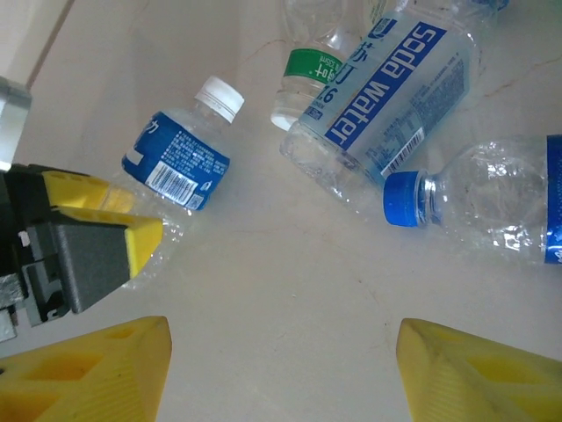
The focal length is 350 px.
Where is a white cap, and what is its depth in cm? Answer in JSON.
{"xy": [217, 94], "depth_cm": 23.1}
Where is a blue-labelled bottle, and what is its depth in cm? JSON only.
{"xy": [494, 198], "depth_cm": 14.5}
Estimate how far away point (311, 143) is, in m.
0.184
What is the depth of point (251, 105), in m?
0.289
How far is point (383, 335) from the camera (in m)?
0.196
